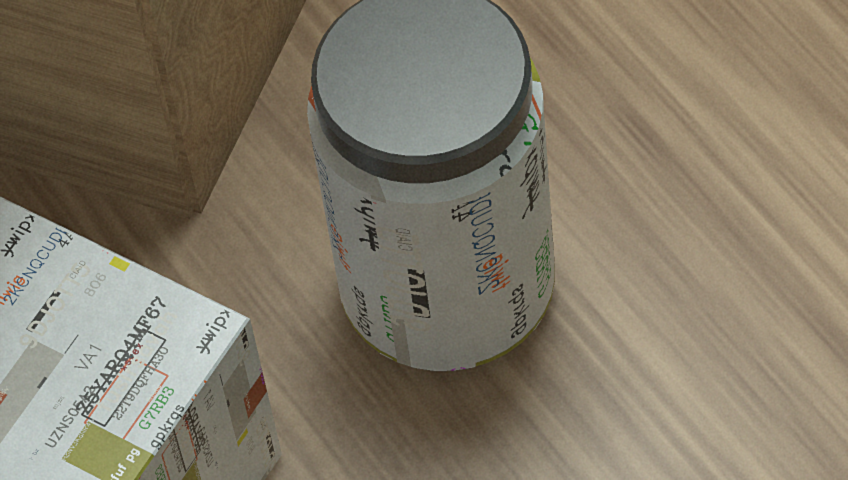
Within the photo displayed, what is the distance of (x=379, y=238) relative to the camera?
1.03 metres

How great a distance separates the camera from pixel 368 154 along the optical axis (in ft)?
3.25

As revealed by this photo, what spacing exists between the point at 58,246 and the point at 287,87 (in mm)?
166

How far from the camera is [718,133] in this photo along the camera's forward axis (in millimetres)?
1145

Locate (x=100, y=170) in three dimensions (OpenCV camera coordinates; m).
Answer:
(-0.115, -0.025, 1.136)

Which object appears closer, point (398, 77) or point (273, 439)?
point (398, 77)

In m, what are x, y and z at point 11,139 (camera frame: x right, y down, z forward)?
(-0.147, -0.036, 1.142)

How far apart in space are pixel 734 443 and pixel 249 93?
8.71 inches

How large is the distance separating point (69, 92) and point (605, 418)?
215mm

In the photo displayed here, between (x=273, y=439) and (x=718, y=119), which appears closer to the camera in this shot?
(x=273, y=439)

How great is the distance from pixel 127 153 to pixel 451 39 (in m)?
0.16

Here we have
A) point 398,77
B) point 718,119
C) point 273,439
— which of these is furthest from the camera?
point 718,119

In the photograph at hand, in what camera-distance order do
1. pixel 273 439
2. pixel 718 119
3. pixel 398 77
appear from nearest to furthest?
pixel 398 77 < pixel 273 439 < pixel 718 119

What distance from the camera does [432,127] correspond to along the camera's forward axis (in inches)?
39.12

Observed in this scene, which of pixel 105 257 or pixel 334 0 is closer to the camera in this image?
pixel 105 257

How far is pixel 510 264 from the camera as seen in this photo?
105.2cm

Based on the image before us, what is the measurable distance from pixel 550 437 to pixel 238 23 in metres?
0.18

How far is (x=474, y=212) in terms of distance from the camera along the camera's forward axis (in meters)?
1.01

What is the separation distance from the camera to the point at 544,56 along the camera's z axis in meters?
1.17

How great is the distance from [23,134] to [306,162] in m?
0.10

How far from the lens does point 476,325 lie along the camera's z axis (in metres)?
1.07

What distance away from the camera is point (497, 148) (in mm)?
998

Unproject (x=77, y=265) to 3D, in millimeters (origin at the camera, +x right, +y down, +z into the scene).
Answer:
(-111, 8, 1024)
